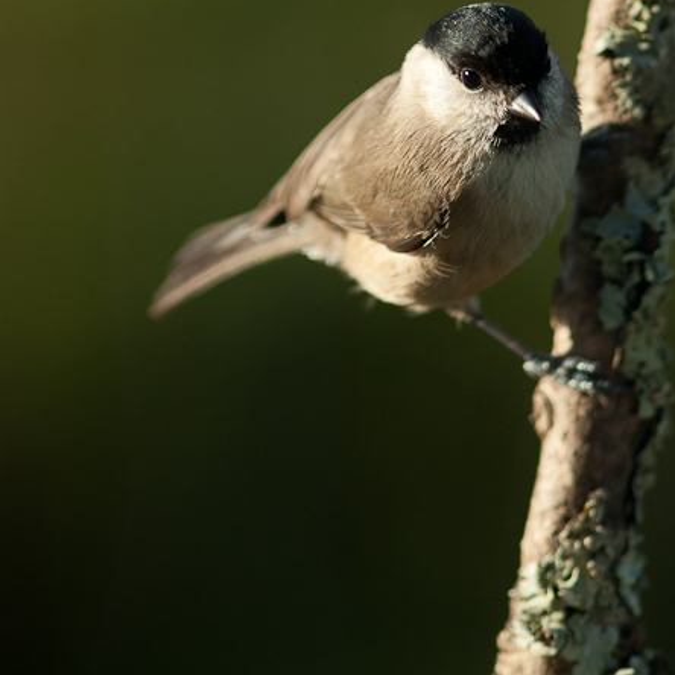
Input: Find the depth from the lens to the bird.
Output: 23.9 centimetres.
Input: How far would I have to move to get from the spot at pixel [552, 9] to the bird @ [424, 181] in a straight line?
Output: 5.6 centimetres.
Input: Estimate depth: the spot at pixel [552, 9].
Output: 27.8 centimetres.
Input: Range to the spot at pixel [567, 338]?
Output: 22.7 centimetres.
